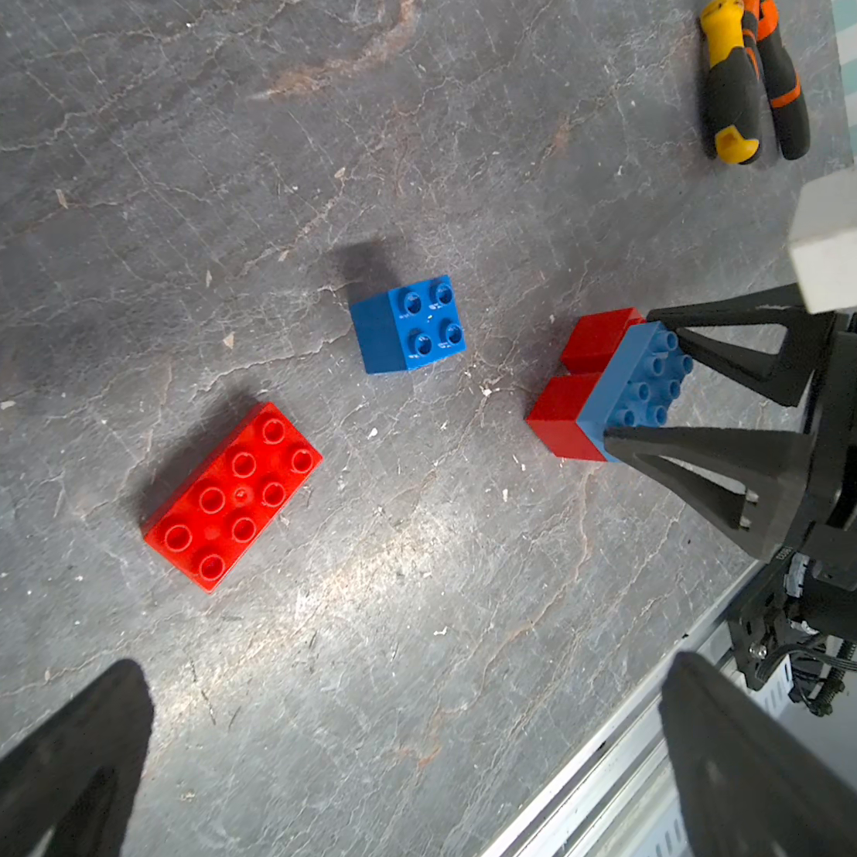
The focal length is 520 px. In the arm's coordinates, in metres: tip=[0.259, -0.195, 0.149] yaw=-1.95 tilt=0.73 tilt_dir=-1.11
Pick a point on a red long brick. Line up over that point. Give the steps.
Red long brick: at (234, 496)
Spot straight below the gripper: (241, 555)
Error right in the image ≈ -0.003 m
Error up in the image ≈ 0.021 m
Image right, in the arm's axes = (cos(yaw), sin(yaw)) = (cos(-1.95), sin(-1.95)) = (-0.370, -0.929)
Image up, in the arm's axes = (-sin(yaw), cos(yaw)) = (0.929, -0.370)
Move = error right × image right + error up × image up = -0.003 × (-0.370, -0.929) + 0.021 × (0.929, -0.370) = (0.021, -0.005) m
Goal = tip + move = (0.259, -0.195) + (0.021, -0.005) = (0.280, -0.200) m
Length of the move = √(0.021² + (-0.005)²) = 0.022 m
Lined up already (within 0.02 m)? 0.022 ≥ 0.02, so no
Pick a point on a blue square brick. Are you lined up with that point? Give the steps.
Blue square brick: at (410, 323)
Spot straight below the gripper: (241, 555)
Error right in the image ≈ 0.063 m
Error up in the image ≈ 0.085 m
Image right, in the arm's axes = (cos(yaw), sin(yaw)) = (cos(-1.95), sin(-1.95)) = (-0.370, -0.929)
Image up, in the arm's axes = (-sin(yaw), cos(yaw)) = (0.929, -0.370)
Move = error right × image right + error up × image up = 0.063 × (-0.370, -0.929) + 0.085 × (0.929, -0.370) = (0.056, -0.090) m
Goal = tip + move = (0.259, -0.195) + (0.056, -0.090) = (0.315, -0.285) m
Length of the move = √(0.056² + (-0.090)²) = 0.106 m
Lined up (within 0.02 m)? 0.106 ≥ 0.02, so no
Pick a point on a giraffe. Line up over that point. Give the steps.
Giraffe: at (562, 420)
Spot straight below the gripper: (241, 555)
Error right in the image ≈ 0.163 m
Error up in the image ≈ 0.049 m
Image right, in the arm's axes = (cos(yaw), sin(yaw)) = (cos(-1.95), sin(-1.95)) = (-0.370, -0.929)
Image up, in the arm's axes = (-sin(yaw), cos(yaw)) = (0.929, -0.370)
Move = error right × image right + error up × image up = 0.163 × (-0.370, -0.929) + 0.049 × (0.929, -0.370) = (-0.015, -0.170) m
Goal = tip + move = (0.259, -0.195) + (-0.015, -0.170) = (0.244, -0.365) m
Length of the move = √((-0.015)² + (-0.170)²) = 0.171 m
Lined up already (within 0.02 m)? 0.171 ≥ 0.02, so no
